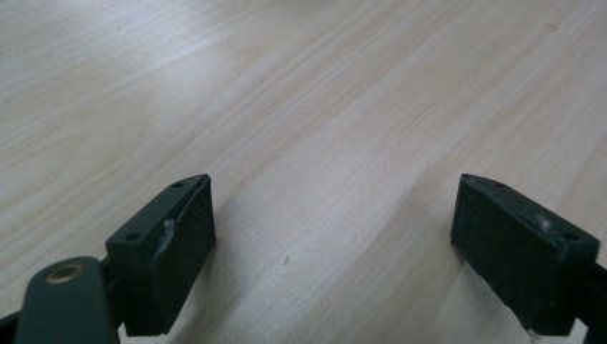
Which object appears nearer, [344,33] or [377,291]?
[377,291]

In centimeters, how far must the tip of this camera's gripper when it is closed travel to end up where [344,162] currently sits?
1.5

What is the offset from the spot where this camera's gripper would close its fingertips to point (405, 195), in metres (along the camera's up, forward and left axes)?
(-0.001, 0.002, -0.028)

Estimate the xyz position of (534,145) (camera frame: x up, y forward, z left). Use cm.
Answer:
(1.1, 12.6, -9.5)

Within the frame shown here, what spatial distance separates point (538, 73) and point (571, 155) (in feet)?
0.14

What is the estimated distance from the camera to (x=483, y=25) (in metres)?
0.16

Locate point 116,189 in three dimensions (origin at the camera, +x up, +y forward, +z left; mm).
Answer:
(-6, 114, 69)

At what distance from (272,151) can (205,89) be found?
0.04 metres

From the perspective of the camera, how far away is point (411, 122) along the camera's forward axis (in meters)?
0.13

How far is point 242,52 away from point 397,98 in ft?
0.25

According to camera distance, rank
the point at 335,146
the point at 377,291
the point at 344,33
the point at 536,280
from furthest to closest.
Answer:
the point at 344,33, the point at 335,146, the point at 377,291, the point at 536,280

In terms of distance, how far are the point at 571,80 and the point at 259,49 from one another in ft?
0.48

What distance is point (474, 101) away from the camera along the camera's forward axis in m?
0.14

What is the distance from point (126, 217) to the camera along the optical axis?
108mm

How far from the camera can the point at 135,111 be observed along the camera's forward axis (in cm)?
13.1

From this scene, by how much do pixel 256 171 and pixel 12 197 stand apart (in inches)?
3.49

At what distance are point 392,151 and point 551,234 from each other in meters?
0.07

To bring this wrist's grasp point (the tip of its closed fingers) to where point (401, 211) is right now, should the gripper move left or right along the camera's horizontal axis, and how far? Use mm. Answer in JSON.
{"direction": "right", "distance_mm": 26}

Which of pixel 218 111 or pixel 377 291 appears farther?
pixel 218 111

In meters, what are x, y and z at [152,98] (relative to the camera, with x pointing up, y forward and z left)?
(0.032, 0.134, 0.066)

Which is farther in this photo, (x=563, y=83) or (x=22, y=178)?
(x=563, y=83)

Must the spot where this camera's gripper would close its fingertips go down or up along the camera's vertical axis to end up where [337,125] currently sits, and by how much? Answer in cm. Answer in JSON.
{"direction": "up", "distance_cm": 2.7}

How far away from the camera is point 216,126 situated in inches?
5.03

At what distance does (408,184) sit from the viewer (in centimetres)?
11.8

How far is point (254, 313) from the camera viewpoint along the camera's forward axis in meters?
0.10

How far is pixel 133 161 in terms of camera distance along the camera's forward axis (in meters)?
0.12

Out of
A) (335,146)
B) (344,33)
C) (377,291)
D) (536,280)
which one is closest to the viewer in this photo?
(536,280)
